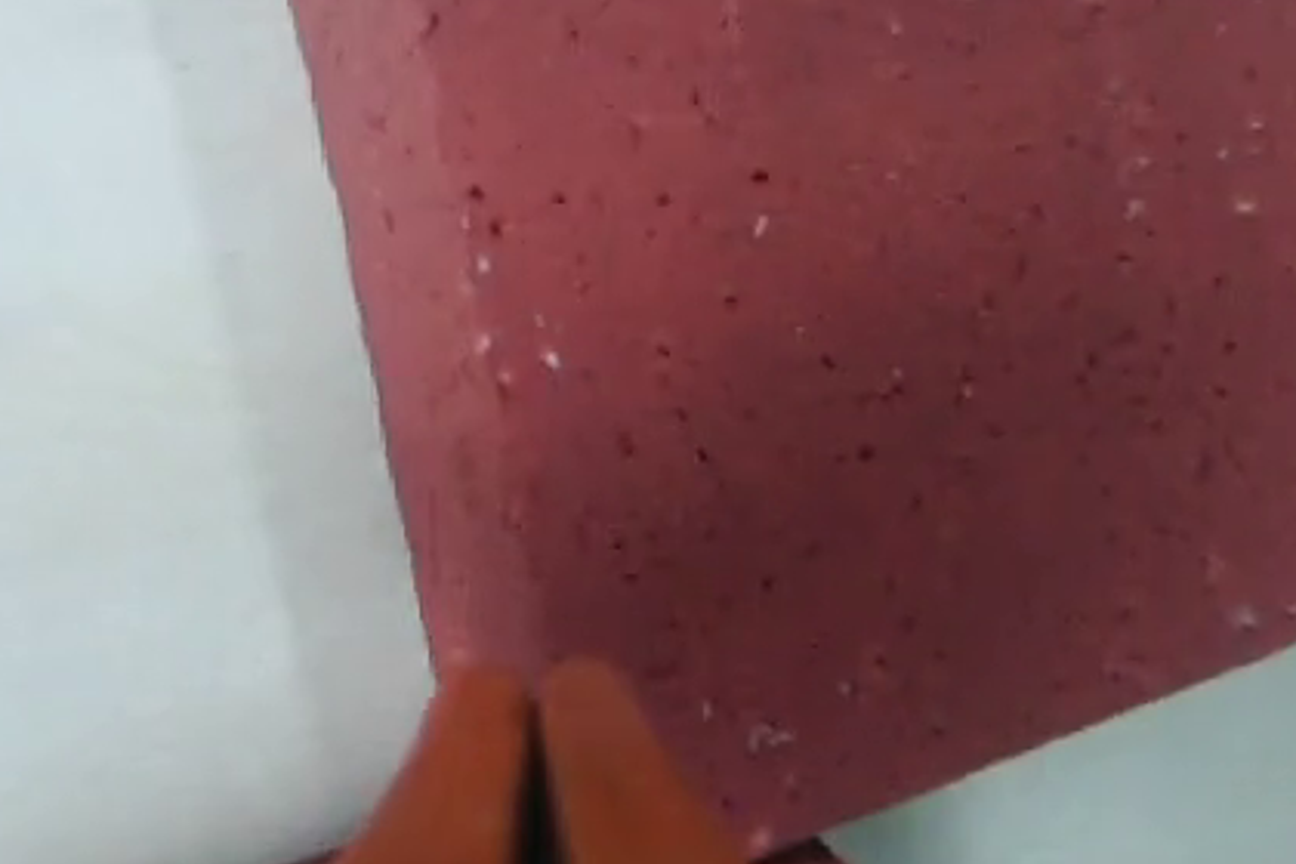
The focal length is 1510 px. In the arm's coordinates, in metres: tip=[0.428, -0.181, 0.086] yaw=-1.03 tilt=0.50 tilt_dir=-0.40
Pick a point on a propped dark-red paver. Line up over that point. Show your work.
Propped dark-red paver: pixel (930, 205)
Spot straight below the gripper: (256, 572)
Error right in the image: about 0.067 m
Error up in the image: about 0.049 m
Image right, in the arm's axes = (cos(yaw), sin(yaw)) = (cos(-1.03), sin(-1.03)) = (0.515, -0.857)
Image up, in the arm's axes = (-sin(yaw), cos(yaw)) = (0.857, 0.515)
Move = error right * image right + error up * image up = 0.067 * (0.515, -0.857) + 0.049 * (0.857, 0.515) = (0.076, -0.032) m
New position = tip + move = (0.428, -0.181) + (0.076, -0.032) = (0.504, -0.213) m
Length of the move = sqrt(0.076^2 + (-0.032)^2) = 0.082 m
Lined up before moving (within 0.02 m)? 0.082 >= 0.02, so no
